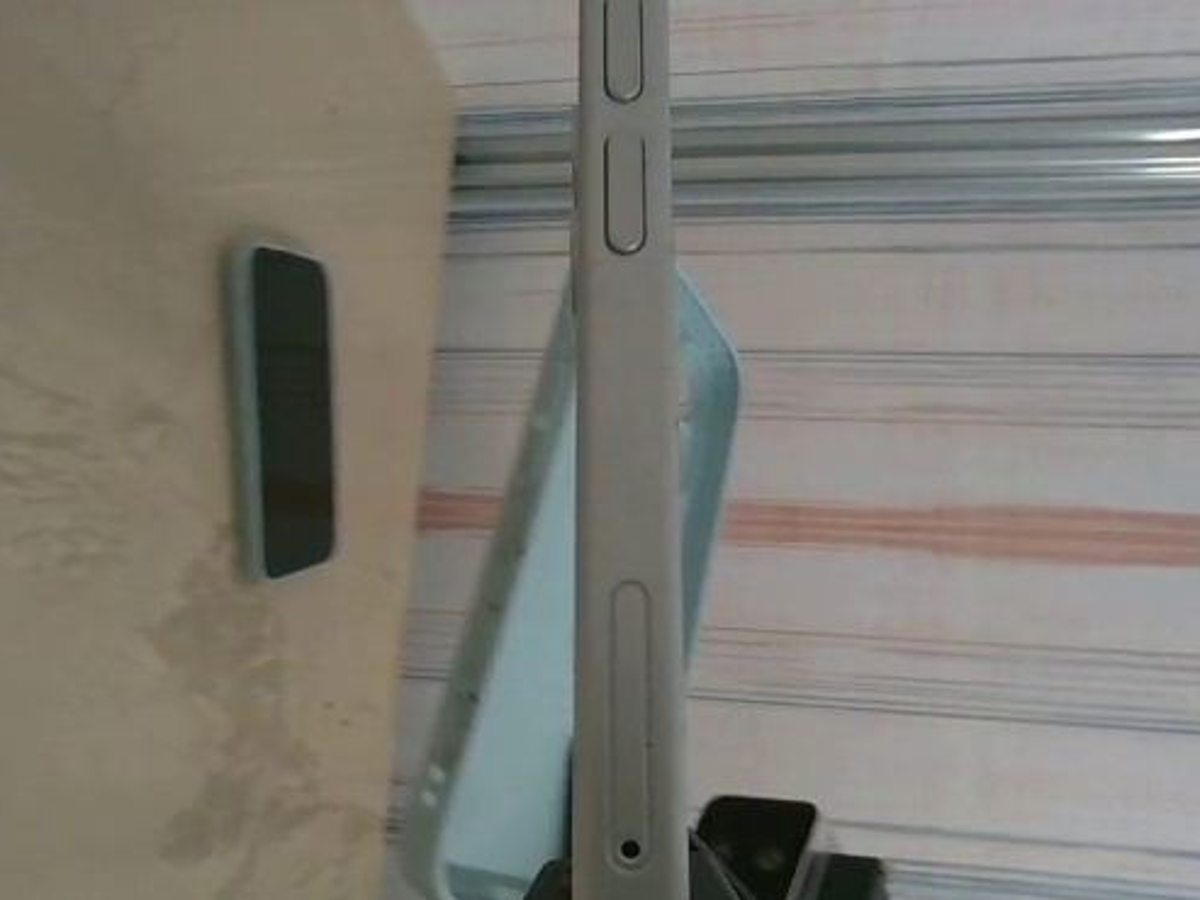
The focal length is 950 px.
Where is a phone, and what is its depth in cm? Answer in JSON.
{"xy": [276, 288], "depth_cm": 41.8}
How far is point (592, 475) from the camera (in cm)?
7.8
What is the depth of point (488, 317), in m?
0.692
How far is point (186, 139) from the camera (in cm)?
37.0
